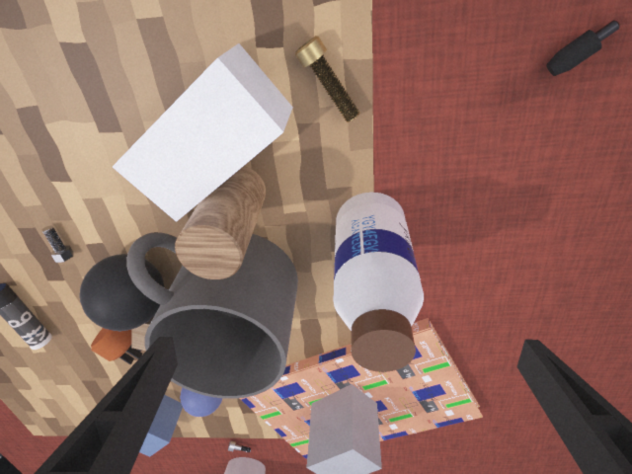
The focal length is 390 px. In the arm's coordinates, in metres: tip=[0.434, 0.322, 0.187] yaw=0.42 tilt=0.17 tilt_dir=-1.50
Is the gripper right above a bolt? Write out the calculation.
Bolt: pixel (327, 76)
Where the gripper would land: (346, 151)
Offset right in the picture ≈ -0.013 m
Offset up in the picture ≈ 0.047 m
Picture right, in the arm's axes = (cos(yaw), sin(yaw)) = (cos(0.42), sin(0.42)) = (0.913, 0.408)
Picture up, in the arm's axes = (-sin(yaw), cos(yaw)) = (-0.408, 0.913)
Move = offset right * picture right + offset up * picture up = -0.013 * (0.913, 0.408) + 0.047 * (-0.408, 0.913) = (-0.031, 0.038) m
Goal = tip + move = (0.434, 0.322) + (-0.031, 0.038) = (0.403, 0.360) m
Length of the move = sqrt((-0.031)^2 + 0.038^2) = 0.049 m
Lined up (within 0.02 m)? 0.049 >= 0.02, so no
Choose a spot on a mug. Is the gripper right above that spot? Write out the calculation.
Mug: pixel (221, 337)
Where the gripper would land: (346, 151)
Offset right in the picture ≈ -0.093 m
Offset up in the picture ≈ -0.150 m
Picture right, in the arm's axes = (cos(yaw), sin(yaw)) = (cos(0.42), sin(0.42)) = (0.913, 0.408)
Picture up, in the arm's axes = (-sin(yaw), cos(yaw)) = (-0.408, 0.913)
Move = offset right * picture right + offset up * picture up = -0.093 * (0.913, 0.408) + (-0.150) * (-0.408, 0.913) = (-0.024, -0.175) m
Goal = tip + move = (0.434, 0.322) + (-0.024, -0.175) = (0.410, 0.147) m
Length of the move = sqrt((-0.024)^2 + (-0.175)^2) = 0.177 m
Lined up (within 0.02 m)? 0.177 >= 0.02, so no
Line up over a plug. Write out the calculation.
Plug: pixel (580, 49)
Where the gripper would land: (346, 151)
Offset right in the picture ≈ 0.116 m
Offset up in the picture ≈ 0.062 m
Picture right, in the arm's axes = (cos(yaw), sin(yaw)) = (cos(0.42), sin(0.42)) = (0.913, 0.408)
Picture up, in the arm's axes = (-sin(yaw), cos(yaw)) = (-0.408, 0.913)
Move = offset right * picture right + offset up * picture up = 0.116 * (0.913, 0.408) + 0.062 * (-0.408, 0.913) = (0.081, 0.104) m
Goal = tip + move = (0.434, 0.322) + (0.081, 0.104) = (0.515, 0.426) m
Length of the move = sqrt(0.081^2 + 0.104^2) = 0.132 m
Already lined up (within 0.02 m)? 0.132 >= 0.02, so no
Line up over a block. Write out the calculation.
Block: pixel (206, 134)
Where the gripper would land: (346, 151)
Offset right in the picture ≈ -0.073 m
Offset up in the picture ≈ 0.025 m
Picture right, in the arm's axes = (cos(yaw), sin(yaw)) = (cos(0.42), sin(0.42)) = (0.913, 0.408)
Picture up, in the arm's axes = (-sin(yaw), cos(yaw)) = (-0.408, 0.913)
Move = offset right * picture right + offset up * picture up = -0.073 * (0.913, 0.408) + 0.025 * (-0.408, 0.913) = (-0.077, -0.007) m
Goal = tip + move = (0.434, 0.322) + (-0.077, -0.007) = (0.357, 0.315) m
Length of the move = sqrt((-0.077)^2 + (-0.007)^2) = 0.077 m
Already lined up (within 0.02 m)? 0.077 >= 0.02, so no
